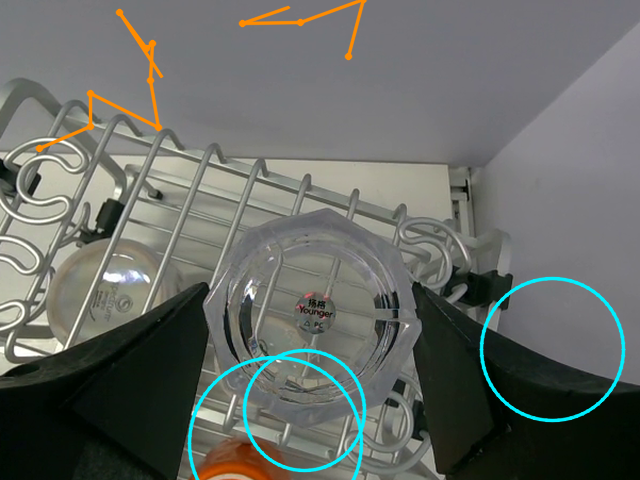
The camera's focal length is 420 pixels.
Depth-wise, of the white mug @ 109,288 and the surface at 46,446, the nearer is the surface at 46,446.
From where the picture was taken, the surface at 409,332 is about 130mm away.
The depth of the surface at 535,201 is 400mm.
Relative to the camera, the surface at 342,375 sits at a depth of 131mm.
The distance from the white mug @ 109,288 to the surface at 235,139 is 223mm.
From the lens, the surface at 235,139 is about 454mm away.
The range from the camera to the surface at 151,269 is 295mm.
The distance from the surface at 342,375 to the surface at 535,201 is 345mm.
